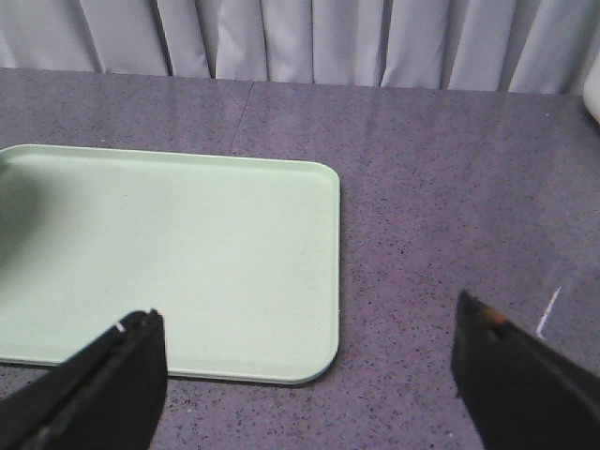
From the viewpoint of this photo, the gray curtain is 0.65 m away.
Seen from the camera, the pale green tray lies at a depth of 0.41 m.
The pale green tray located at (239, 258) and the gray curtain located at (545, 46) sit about 0.54 m from each other.
